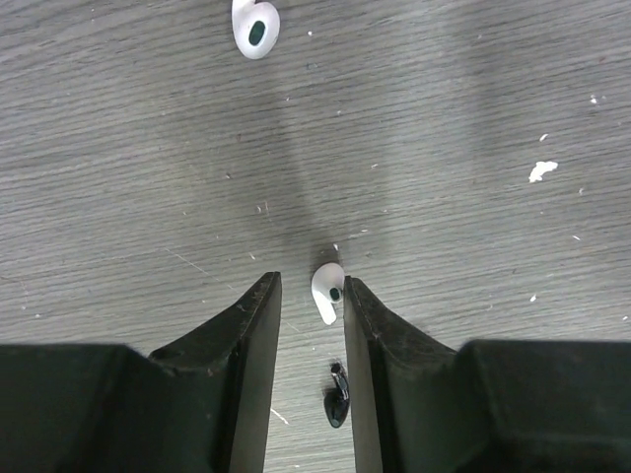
* **greater camera distance (the point at x=108, y=184, the point at x=379, y=362):** the point at x=108, y=184
* **the point at x=148, y=238 distance from the point at x=442, y=353:** 123 millimeters
* **depth to the point at x=442, y=353:** 75 millimeters
